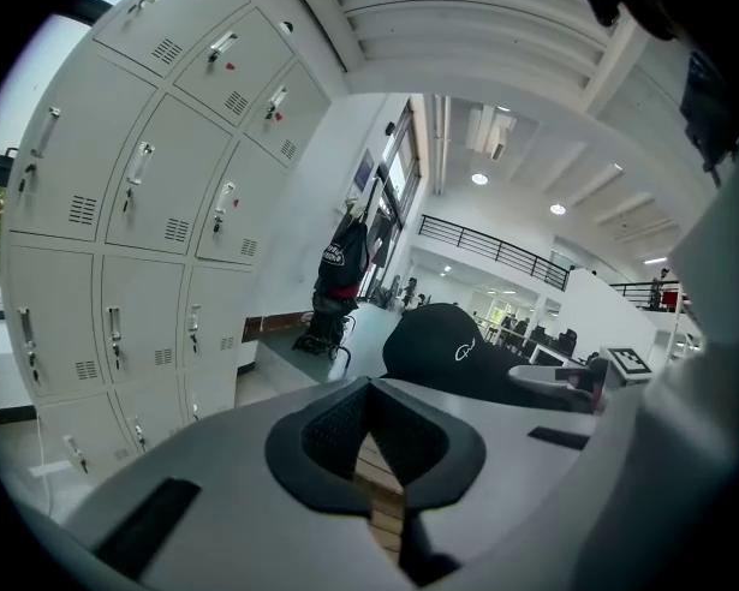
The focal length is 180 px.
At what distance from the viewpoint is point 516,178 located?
507.6 centimetres

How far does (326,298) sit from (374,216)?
28.63 inches

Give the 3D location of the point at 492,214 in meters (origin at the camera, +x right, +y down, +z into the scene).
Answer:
(4.553, -2.973, 5.631)

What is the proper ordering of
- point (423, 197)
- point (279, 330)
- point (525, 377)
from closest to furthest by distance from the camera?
point (525, 377)
point (279, 330)
point (423, 197)

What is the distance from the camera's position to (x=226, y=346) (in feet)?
2.261

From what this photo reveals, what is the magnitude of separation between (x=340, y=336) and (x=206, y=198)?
1.264m

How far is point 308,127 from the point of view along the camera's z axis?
600 millimetres

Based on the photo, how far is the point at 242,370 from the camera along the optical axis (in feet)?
3.973

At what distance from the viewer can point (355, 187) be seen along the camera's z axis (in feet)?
6.171

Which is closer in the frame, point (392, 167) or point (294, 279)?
point (294, 279)

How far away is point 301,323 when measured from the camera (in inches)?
77.82

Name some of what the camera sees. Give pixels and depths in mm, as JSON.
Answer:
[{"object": "rack", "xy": [339, 280], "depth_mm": 1136}, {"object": "cap", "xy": [445, 352], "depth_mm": 235}]

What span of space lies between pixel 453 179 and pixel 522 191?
273.6 centimetres

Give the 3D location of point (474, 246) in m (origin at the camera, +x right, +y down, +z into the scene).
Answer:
(3.775, -1.735, 5.899)

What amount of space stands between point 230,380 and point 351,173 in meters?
2.082

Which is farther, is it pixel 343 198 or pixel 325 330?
pixel 343 198

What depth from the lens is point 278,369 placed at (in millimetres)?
1247

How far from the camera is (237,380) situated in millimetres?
1138
